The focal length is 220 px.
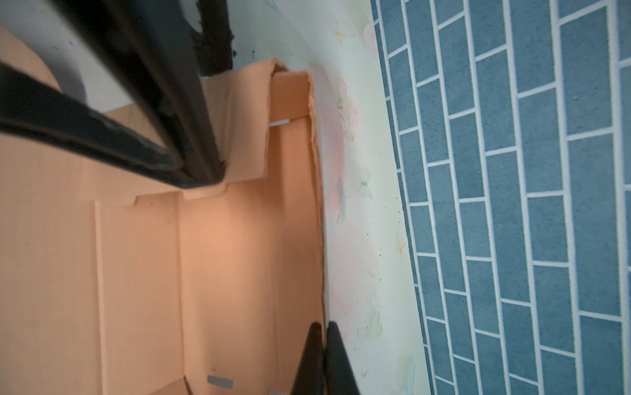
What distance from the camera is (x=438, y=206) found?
0.392m

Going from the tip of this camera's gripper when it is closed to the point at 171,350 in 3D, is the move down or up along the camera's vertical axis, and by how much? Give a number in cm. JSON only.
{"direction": "down", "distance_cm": 3.4}

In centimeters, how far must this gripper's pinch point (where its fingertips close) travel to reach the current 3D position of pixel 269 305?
4.0

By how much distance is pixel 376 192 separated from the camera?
14.03 inches

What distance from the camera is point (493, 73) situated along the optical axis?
1.017ft

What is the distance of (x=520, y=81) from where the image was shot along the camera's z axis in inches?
11.55

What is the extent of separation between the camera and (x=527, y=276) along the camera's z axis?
329 millimetres

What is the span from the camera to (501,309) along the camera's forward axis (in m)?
0.360

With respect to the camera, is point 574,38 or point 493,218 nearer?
point 574,38

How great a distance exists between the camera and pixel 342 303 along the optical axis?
27.5 centimetres

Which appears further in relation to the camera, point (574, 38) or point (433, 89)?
point (433, 89)

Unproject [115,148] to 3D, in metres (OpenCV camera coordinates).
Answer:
(-0.057, -0.015, 0.062)

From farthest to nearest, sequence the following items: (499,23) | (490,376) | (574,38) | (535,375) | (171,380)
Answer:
1. (490,376)
2. (535,375)
3. (499,23)
4. (574,38)
5. (171,380)

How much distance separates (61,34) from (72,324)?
0.142 m

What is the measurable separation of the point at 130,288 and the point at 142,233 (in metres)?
0.030

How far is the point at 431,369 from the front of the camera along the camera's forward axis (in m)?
0.464

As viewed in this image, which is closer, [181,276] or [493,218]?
[181,276]

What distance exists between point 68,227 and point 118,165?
3.19 inches

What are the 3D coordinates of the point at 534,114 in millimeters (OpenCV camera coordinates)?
(279, -114, 291)

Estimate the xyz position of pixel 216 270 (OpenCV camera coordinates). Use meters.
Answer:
(-0.065, 0.038, 0.139)

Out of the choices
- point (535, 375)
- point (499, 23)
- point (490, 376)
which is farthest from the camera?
point (490, 376)

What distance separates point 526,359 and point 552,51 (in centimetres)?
41.4

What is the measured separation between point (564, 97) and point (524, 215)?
145 mm

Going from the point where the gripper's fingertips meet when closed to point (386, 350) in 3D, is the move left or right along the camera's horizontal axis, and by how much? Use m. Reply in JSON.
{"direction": "right", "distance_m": 0.102}

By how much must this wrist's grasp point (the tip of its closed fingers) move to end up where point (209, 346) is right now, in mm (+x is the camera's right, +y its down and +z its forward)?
(-69, 32, 45)

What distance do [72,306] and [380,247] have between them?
0.327 metres

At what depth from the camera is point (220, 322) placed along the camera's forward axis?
5.40 inches
